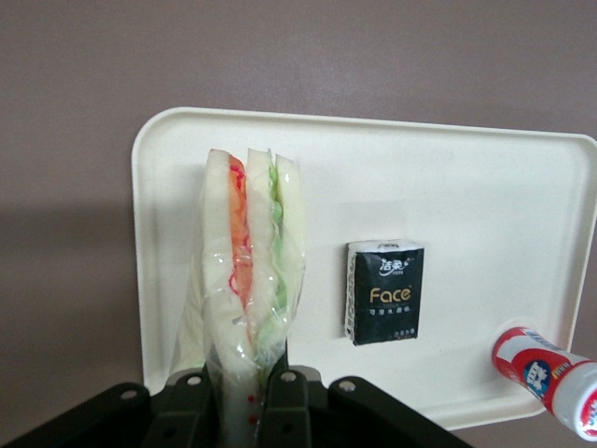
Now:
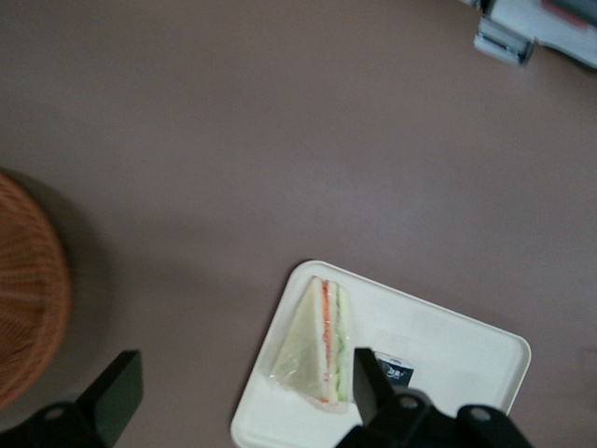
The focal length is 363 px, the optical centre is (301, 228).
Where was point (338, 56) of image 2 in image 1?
out of view
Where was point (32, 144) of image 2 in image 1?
out of view
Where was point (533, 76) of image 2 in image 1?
out of view
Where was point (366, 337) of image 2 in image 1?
[324, 225]
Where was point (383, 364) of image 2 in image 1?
[369, 259]
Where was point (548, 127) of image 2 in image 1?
out of view
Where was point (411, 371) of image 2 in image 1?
[421, 251]
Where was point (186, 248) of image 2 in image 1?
out of view
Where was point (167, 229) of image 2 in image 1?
out of view
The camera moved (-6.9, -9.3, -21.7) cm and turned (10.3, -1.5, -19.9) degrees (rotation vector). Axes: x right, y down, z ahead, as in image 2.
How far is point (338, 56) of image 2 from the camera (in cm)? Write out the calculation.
Match in image 1: out of view, so can't triangulate
Depth ~ 45.0 cm
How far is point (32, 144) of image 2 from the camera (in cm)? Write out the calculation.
Match in image 1: out of view, so can't triangulate
Depth ~ 40.2 cm
